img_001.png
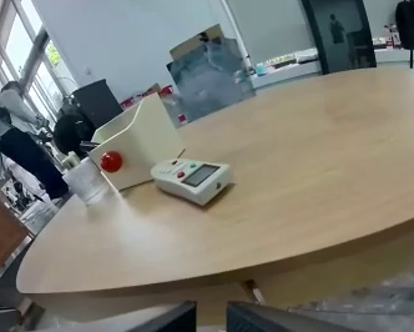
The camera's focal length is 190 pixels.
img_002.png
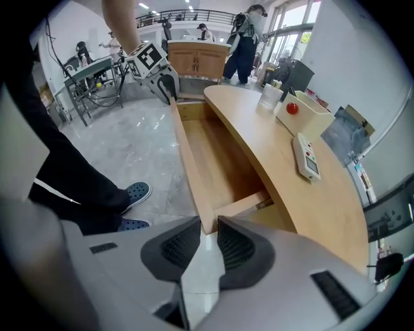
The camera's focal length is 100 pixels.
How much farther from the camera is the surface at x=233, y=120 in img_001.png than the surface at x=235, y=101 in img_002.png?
11.6 cm.
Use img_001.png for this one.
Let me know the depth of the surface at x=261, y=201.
Around 13.6 cm.
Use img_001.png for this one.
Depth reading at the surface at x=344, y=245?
Around 7.9 cm.
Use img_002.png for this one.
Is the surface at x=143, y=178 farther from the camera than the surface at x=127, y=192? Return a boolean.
True
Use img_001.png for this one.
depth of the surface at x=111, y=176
Around 29.3 cm.
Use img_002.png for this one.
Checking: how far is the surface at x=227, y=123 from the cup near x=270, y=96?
Around 23.6 cm.
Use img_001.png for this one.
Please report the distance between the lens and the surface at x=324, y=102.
Around 27.0 cm.
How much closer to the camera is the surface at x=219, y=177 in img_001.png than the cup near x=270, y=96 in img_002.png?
9.3 cm.
